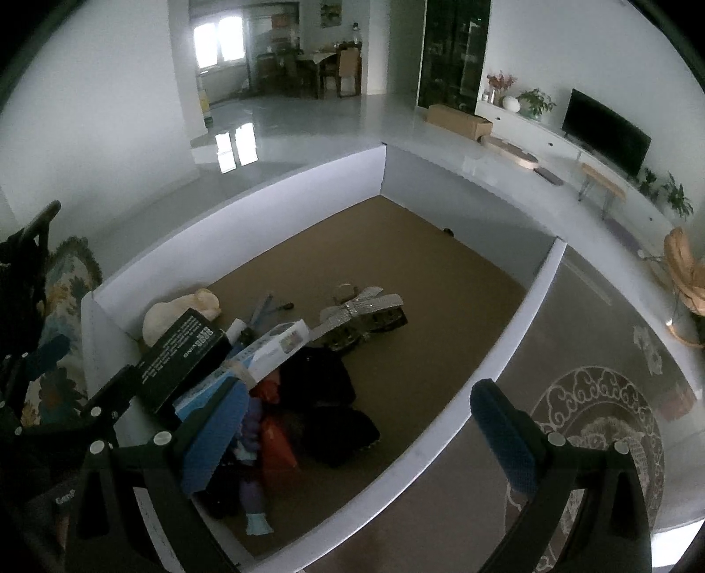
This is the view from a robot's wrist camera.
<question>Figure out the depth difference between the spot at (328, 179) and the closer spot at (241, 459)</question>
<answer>158 mm.</answer>
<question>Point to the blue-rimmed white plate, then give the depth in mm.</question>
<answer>There isn't a blue-rimmed white plate in this view.</answer>
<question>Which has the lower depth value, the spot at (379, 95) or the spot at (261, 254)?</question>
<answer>The spot at (261, 254).</answer>
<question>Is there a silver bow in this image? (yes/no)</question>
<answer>Yes.</answer>
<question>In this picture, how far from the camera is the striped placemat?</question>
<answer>I can't find the striped placemat in this picture.</answer>
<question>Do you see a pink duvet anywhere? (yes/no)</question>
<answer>No.</answer>
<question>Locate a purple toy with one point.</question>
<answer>(251, 485)</answer>
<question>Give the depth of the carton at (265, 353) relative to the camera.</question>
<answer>208 mm.</answer>
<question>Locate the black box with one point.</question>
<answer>(185, 357)</answer>
